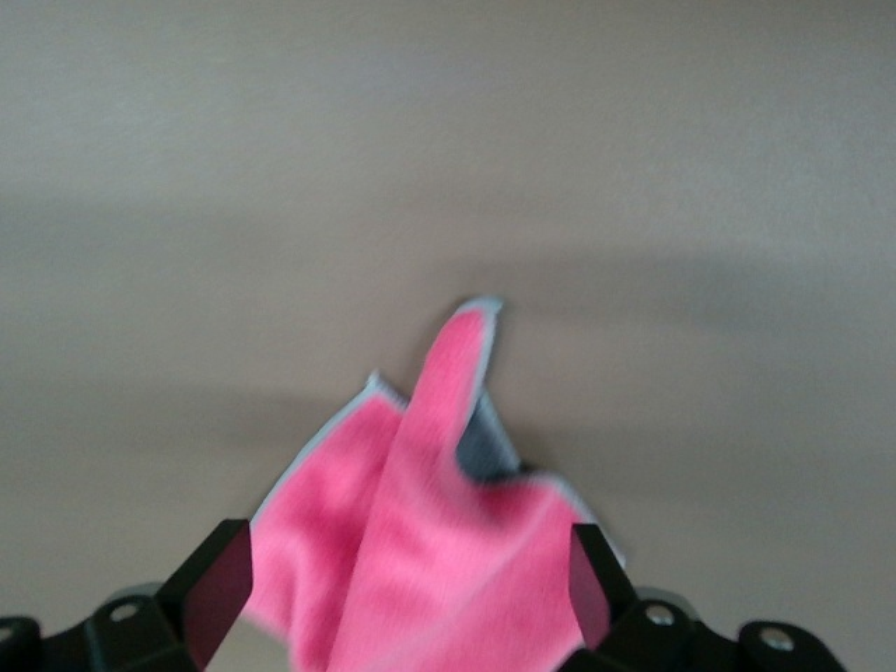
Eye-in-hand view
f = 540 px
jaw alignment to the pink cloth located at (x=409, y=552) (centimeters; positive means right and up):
-0.7, -4.2
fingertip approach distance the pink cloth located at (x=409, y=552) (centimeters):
6.8
